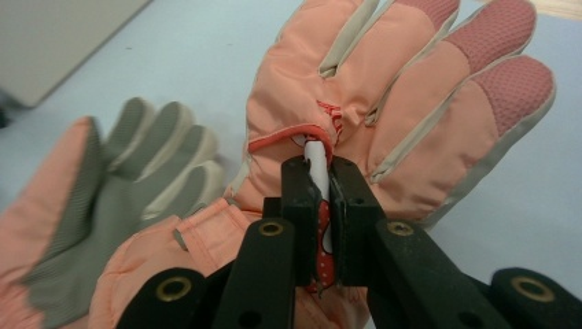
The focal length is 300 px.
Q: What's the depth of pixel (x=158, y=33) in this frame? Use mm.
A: around 308 millimeters
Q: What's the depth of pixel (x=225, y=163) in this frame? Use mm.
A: around 223 millimeters
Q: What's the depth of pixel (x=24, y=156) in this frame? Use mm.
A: around 261 millimeters
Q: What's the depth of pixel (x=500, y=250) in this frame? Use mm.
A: around 165 millimeters
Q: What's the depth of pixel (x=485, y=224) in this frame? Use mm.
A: around 172 millimeters
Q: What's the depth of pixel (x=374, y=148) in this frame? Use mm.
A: around 105 millimeters
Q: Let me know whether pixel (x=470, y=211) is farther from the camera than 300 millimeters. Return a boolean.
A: false
